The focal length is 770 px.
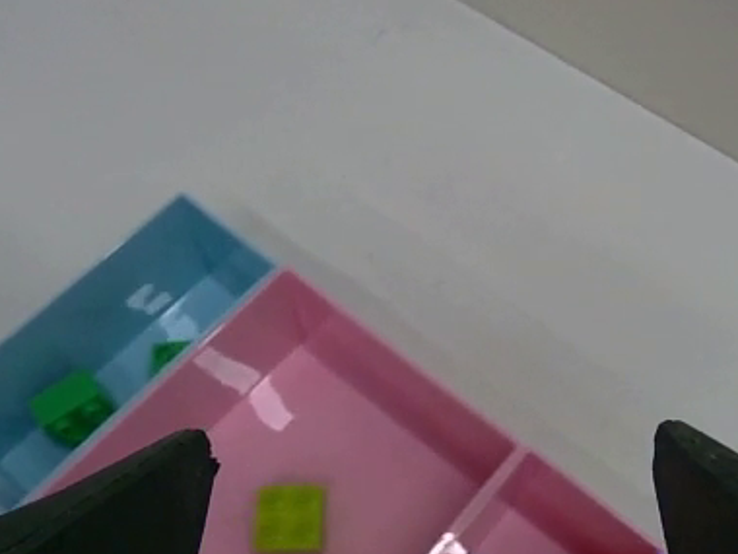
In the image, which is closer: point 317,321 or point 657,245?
point 317,321

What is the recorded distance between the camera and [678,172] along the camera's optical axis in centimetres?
48.7

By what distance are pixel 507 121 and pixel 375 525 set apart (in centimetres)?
28.4

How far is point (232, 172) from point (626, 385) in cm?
28.4

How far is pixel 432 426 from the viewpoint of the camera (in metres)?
0.398

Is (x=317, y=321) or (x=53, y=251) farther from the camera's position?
(x=53, y=251)

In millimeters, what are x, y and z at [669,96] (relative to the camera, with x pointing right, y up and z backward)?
(197, 119, -496)

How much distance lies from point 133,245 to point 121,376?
0.257 feet

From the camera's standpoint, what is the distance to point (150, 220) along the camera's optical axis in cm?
41.2

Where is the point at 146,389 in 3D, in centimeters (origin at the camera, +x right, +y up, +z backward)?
(-10.2, -5.2, -36.4)

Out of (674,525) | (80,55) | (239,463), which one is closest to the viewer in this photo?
(674,525)

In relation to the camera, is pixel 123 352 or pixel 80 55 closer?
pixel 123 352

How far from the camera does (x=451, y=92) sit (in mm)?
540

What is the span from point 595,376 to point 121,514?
347mm

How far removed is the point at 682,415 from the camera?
40.0cm

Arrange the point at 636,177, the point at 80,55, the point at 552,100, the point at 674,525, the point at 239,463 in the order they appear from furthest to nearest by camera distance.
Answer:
the point at 80,55 → the point at 552,100 → the point at 636,177 → the point at 239,463 → the point at 674,525

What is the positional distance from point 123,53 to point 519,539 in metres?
0.439

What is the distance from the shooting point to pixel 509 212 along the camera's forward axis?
1.581 feet

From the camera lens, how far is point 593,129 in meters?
0.512

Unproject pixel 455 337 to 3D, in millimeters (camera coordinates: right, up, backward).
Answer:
(50, -35, -439)

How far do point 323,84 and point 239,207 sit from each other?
0.377 ft

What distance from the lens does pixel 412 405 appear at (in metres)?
0.401

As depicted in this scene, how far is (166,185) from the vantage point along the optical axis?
0.518 meters
